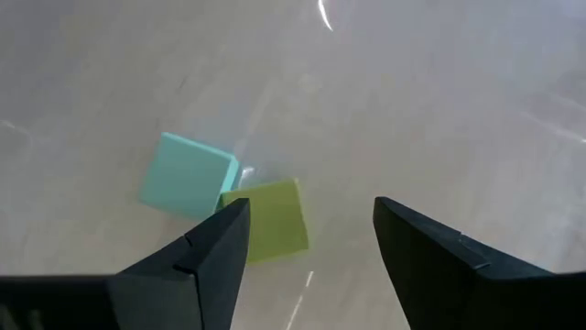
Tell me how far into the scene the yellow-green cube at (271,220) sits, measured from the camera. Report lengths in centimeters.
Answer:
About 12.7 cm
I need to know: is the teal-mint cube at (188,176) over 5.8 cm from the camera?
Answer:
Yes
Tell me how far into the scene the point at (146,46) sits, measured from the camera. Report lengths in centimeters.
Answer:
About 14.9 cm
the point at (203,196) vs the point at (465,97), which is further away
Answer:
The point at (465,97)
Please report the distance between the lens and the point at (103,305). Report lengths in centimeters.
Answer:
About 3.5 cm
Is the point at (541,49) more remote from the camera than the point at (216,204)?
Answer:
Yes
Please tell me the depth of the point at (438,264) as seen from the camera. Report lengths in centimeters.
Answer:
About 6.9 cm
